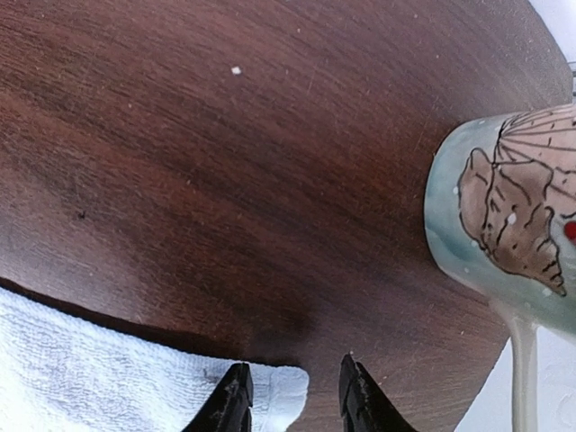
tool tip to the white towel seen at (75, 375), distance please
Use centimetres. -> 7.8 centimetres
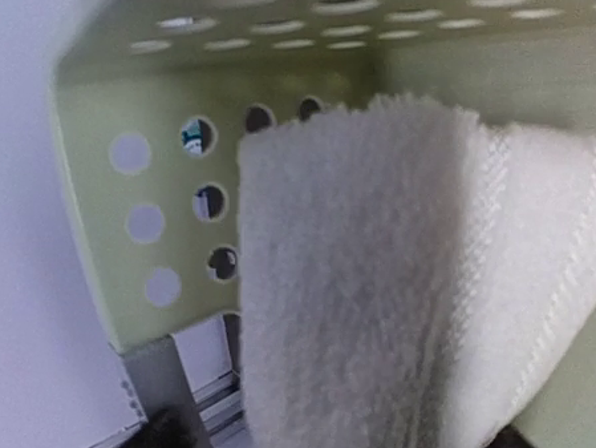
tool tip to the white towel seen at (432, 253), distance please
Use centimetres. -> 5.8 centimetres
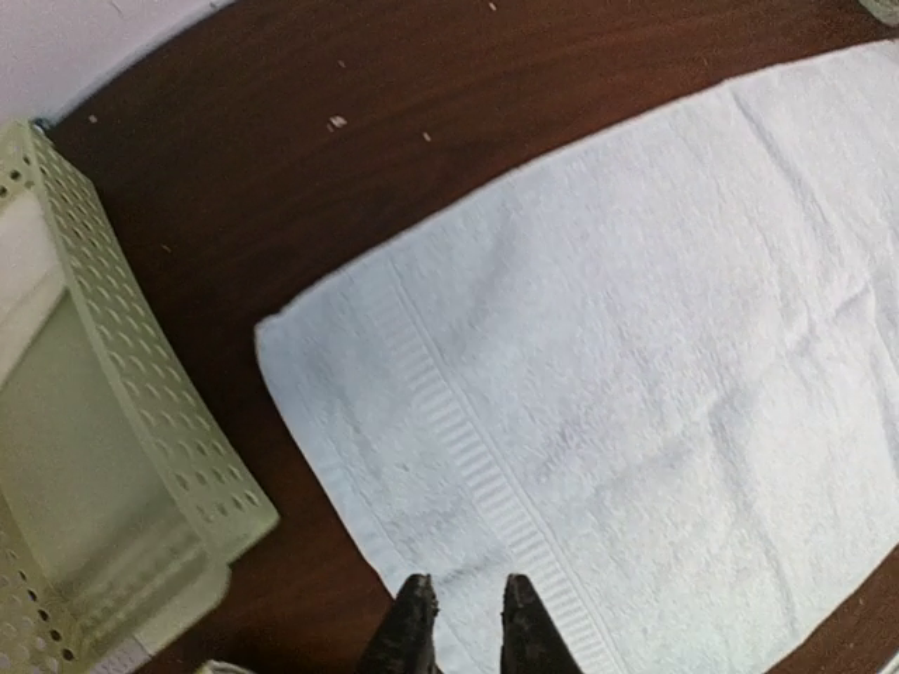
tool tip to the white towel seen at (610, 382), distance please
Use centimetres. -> 15.9 centimetres
